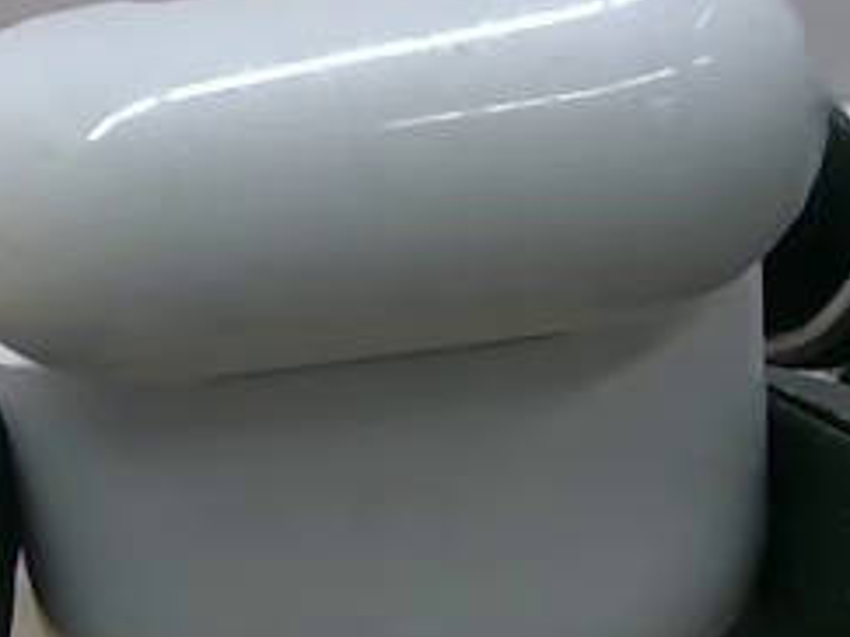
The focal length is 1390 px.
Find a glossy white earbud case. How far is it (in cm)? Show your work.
Position in the image: (369, 358)
Endpoints: (1, 400), (760, 300)
Span in the image = sqrt((760 - 1)**2 + (400 - 300)**2) = 766 px
Actual span ~ 4.9 cm
Distance = focal length * actual span / span in the image = 1390 * 4.9 / 766 = 8.9 cm
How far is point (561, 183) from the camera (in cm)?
7.5
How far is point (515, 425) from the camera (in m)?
0.088
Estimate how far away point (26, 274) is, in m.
0.077
